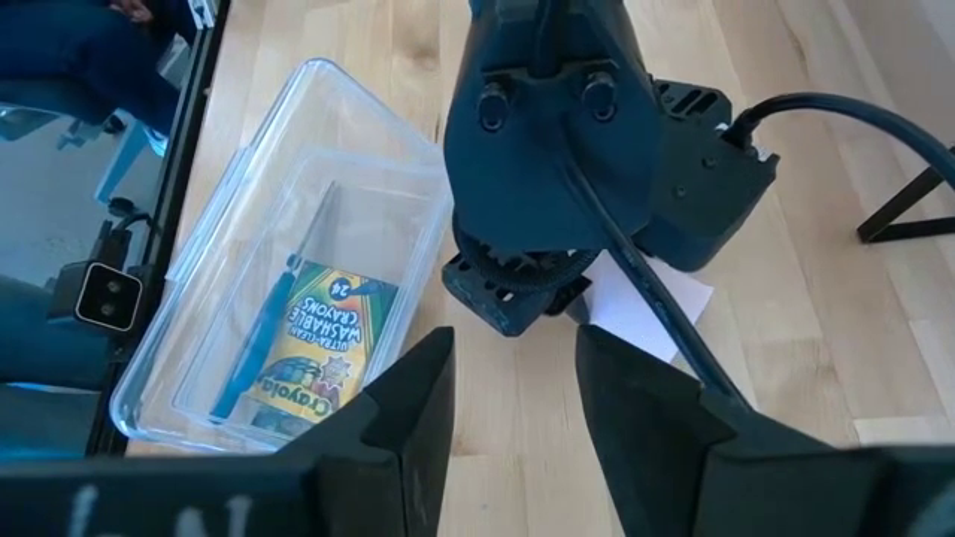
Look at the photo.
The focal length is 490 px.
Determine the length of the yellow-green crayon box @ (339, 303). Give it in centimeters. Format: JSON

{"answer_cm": 10.8}

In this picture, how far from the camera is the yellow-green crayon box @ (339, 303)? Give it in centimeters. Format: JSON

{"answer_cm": 32.4}

